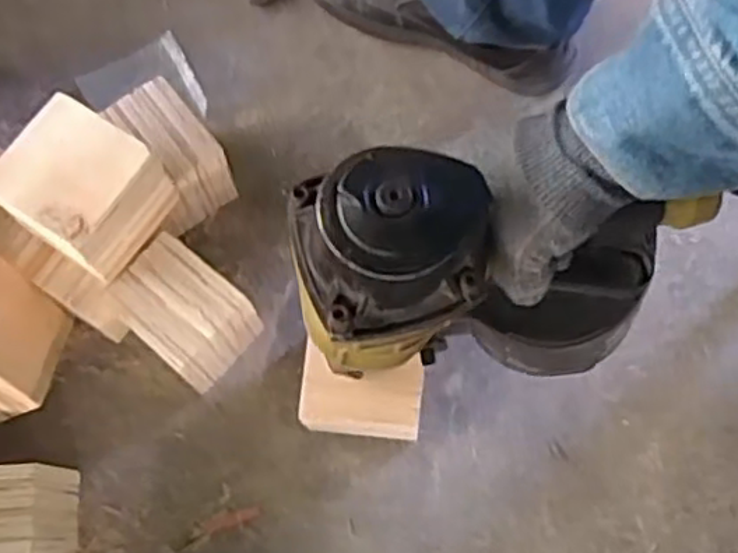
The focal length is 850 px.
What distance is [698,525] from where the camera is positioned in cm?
69.4

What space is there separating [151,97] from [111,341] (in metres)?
0.22

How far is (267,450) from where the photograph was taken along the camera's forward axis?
731mm

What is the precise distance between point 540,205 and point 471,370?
33.2 cm

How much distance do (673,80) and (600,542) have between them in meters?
0.43

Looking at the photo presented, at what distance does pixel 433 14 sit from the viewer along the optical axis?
773 mm

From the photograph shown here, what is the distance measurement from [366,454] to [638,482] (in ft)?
0.75

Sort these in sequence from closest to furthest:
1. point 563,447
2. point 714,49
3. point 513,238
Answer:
point 714,49, point 513,238, point 563,447

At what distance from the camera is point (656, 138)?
0.41 m

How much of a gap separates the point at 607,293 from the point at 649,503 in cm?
23.9

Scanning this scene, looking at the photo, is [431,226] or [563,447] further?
[563,447]

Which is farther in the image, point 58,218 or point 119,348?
point 119,348

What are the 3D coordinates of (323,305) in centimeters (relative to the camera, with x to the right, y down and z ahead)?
(-2.3, 1.5, 43.8)

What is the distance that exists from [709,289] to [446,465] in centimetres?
28.4

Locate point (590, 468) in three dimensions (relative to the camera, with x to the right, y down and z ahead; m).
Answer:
(0.187, 0.162, 0.715)

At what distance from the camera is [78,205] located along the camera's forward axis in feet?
2.02

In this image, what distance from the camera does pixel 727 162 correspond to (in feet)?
1.37

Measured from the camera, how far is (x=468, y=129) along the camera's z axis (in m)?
0.80

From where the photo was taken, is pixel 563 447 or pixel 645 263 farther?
pixel 563 447

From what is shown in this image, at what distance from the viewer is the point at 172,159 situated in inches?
28.64

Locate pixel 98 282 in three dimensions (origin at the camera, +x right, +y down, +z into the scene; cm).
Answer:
(-21.5, 0.5, 68.3)

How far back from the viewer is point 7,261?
0.68 m

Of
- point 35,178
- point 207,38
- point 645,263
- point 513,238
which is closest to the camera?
point 513,238
